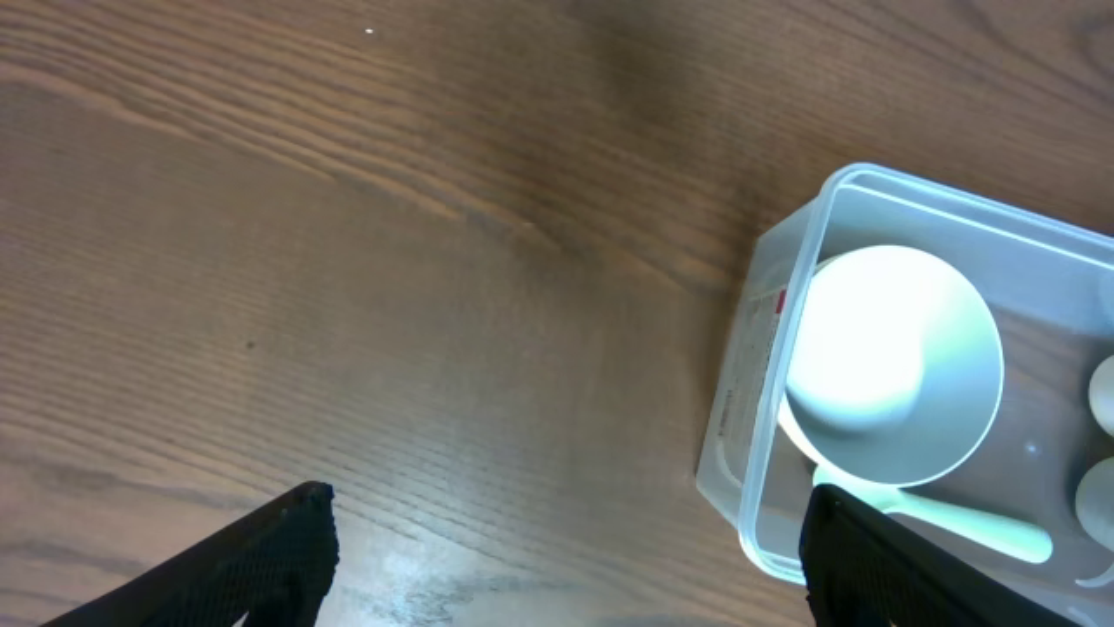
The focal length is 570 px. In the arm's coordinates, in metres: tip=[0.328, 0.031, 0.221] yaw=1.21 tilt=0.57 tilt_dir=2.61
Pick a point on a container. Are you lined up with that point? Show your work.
Container: at (1034, 262)
Spot straight below the gripper: (515, 413)
Gap right in the picture ≈ 0.261 m
Gap up in the picture ≈ 0.082 m
Picture right, in the arm's axes = (cos(yaw), sin(yaw)) = (cos(1.21), sin(1.21)) = (0.353, 0.936)
Picture up, in the arm's axes = (-sin(yaw), cos(yaw)) = (-0.936, 0.353)
Move = gap right × picture right + gap up × picture up = 0.261 × (0.353, 0.936) + 0.082 × (-0.936, 0.353) = (0.015, 0.273) m
New position = tip + move = (0.328, 0.031) + (0.015, 0.273) = (0.343, 0.304) m
Distance to move = √(0.015² + 0.273²) = 0.273 m
Lined up (within 0.02 m)? 0.273 ≥ 0.02, so no
